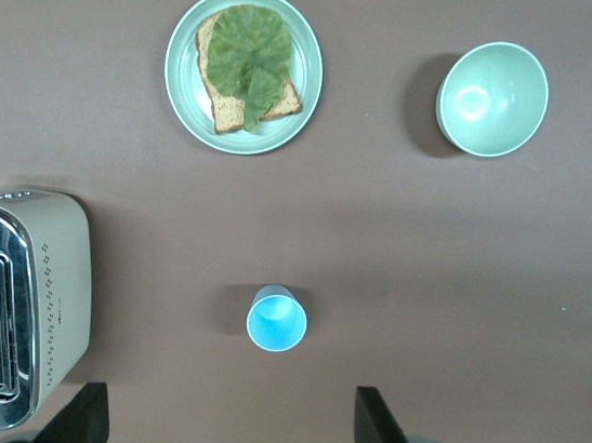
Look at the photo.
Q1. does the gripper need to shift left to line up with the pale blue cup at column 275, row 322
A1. No

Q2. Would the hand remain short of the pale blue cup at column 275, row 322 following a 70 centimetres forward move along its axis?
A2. No

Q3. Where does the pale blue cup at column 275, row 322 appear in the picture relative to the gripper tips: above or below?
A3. Above

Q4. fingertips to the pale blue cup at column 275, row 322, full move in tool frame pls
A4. Right by 3.3 centimetres, down by 7.7 centimetres and forward by 42.5 centimetres

